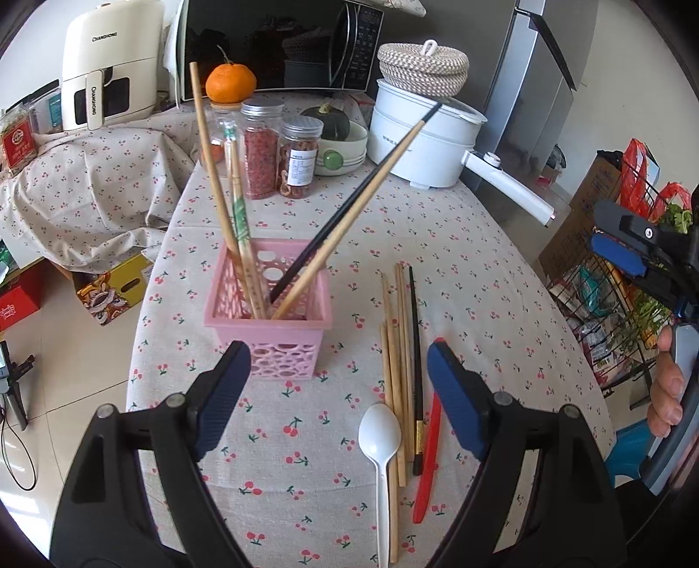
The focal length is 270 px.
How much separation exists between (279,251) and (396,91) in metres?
0.379

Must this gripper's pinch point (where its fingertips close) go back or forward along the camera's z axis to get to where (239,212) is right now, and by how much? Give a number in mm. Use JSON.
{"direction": "forward", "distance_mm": 45}

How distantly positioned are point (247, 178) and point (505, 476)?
404 millimetres

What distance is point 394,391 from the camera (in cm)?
22.4

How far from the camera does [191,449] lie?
54 mm

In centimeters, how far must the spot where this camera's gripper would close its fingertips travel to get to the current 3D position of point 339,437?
11.9

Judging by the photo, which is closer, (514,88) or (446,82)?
(446,82)

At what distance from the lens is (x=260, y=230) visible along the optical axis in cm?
34.0

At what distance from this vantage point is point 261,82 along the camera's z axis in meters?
0.435

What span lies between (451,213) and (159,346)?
494 millimetres

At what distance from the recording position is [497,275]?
0.371 metres

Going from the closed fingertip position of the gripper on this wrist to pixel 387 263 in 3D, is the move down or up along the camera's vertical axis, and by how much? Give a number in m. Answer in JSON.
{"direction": "up", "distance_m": 0.050}

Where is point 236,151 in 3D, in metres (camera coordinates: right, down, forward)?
(-0.070, -0.085, 0.163)

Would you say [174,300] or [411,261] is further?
[411,261]

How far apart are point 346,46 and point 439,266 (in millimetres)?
531

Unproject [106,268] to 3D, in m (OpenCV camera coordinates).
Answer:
(-0.521, -0.015, 0.439)

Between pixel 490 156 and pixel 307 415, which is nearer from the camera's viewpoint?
pixel 307 415

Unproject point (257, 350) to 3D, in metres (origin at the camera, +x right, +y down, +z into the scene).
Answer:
(-0.056, 0.052, 0.175)

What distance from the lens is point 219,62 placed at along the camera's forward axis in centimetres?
34.7

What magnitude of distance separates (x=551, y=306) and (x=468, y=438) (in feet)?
1.363

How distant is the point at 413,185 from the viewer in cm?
49.9

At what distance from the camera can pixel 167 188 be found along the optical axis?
0.447 m

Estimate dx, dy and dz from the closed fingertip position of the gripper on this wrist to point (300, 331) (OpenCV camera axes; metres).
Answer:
(-0.022, -0.001, 0.028)

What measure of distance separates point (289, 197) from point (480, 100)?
0.540m

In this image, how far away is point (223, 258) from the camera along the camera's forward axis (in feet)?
0.570

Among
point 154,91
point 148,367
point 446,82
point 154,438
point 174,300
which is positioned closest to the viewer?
point 154,438

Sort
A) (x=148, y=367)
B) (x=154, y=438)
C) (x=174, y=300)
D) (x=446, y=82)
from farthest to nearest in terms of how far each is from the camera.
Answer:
(x=446, y=82) > (x=174, y=300) > (x=148, y=367) > (x=154, y=438)
